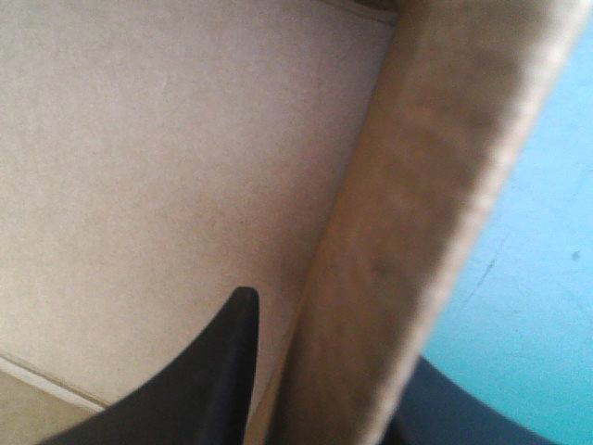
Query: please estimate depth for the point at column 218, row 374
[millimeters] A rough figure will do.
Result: roughly 78 millimetres
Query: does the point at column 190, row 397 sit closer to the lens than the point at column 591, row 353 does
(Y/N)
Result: Y
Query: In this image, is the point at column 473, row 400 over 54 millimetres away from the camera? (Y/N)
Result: Y
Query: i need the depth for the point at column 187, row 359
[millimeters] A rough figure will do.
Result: roughly 84 millimetres
